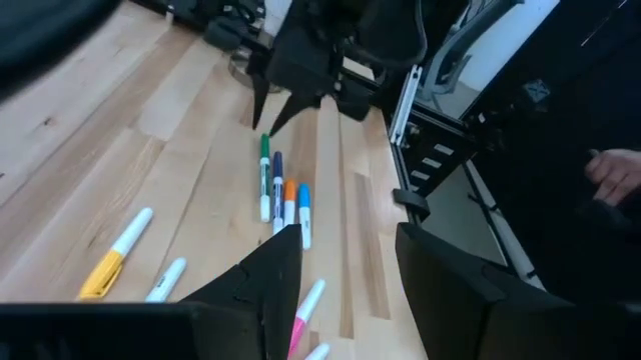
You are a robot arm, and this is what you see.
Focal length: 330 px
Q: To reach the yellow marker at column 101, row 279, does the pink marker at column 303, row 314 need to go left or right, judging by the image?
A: Left.
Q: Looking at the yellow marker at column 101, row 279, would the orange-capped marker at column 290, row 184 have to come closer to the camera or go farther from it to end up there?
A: Closer.
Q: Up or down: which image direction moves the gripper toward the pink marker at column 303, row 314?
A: Down.
